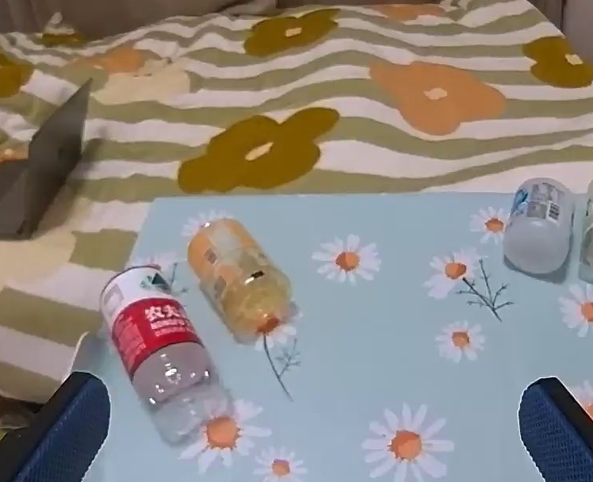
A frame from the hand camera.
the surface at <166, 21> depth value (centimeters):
139
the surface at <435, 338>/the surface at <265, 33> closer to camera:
surface at <435, 338>
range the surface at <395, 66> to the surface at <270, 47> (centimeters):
36
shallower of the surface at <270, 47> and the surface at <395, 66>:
surface at <395, 66>
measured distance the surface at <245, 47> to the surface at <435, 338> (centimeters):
108
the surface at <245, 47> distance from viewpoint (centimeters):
124
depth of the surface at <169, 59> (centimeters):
121
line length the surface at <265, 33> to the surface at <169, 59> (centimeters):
28
